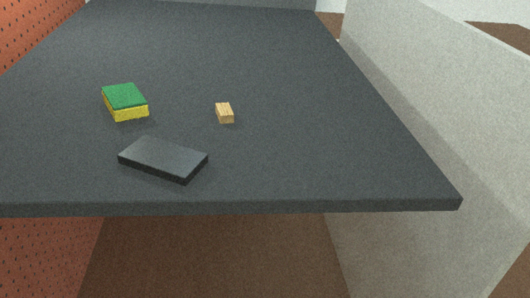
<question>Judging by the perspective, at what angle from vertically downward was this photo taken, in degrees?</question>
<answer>55</answer>
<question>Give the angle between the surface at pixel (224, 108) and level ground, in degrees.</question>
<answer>1</answer>
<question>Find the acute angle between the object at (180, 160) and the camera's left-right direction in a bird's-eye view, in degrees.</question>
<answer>22</answer>
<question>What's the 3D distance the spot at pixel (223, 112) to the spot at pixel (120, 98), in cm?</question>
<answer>18.9</answer>
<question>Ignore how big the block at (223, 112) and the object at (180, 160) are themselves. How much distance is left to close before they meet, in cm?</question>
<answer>11.5</answer>
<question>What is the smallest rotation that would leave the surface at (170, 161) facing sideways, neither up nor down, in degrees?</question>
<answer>90</answer>
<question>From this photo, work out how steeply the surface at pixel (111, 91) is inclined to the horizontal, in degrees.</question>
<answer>0</answer>
